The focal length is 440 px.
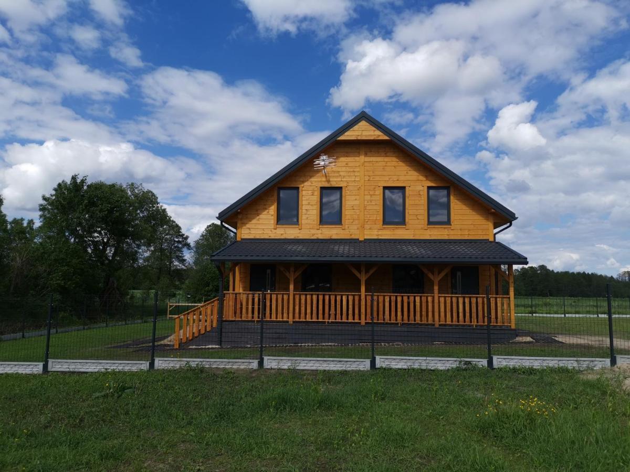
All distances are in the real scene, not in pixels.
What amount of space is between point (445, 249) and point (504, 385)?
7476 mm

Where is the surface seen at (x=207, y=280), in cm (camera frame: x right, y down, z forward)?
(-973, 407, 3966)

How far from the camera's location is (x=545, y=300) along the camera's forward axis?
11234mm

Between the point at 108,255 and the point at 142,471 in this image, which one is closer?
the point at 142,471

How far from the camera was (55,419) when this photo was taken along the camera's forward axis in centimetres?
637

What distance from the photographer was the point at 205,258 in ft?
194

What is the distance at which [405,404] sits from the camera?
6723mm

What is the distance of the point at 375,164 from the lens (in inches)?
649

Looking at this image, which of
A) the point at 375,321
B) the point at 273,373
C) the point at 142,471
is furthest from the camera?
the point at 375,321

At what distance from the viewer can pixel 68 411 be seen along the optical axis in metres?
6.62

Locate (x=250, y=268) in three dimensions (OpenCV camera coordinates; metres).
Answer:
(-2.43, 1.22, 16.53)

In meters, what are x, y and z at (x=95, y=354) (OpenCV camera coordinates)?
(-5.33, 2.88, 10.64)

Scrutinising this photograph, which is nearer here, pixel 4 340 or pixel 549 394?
pixel 549 394

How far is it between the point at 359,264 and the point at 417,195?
3382mm

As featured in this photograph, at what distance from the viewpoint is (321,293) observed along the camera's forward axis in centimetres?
1417

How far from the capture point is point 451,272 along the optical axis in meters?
16.0

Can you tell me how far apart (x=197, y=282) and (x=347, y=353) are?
33.4 meters

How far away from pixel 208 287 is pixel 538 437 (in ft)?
117

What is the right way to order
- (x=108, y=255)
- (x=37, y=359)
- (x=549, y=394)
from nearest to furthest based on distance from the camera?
(x=549, y=394), (x=37, y=359), (x=108, y=255)

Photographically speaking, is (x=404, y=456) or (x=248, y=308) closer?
(x=404, y=456)

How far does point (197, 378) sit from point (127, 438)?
260cm

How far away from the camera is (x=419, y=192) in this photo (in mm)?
16234

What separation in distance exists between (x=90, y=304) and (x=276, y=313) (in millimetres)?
5741
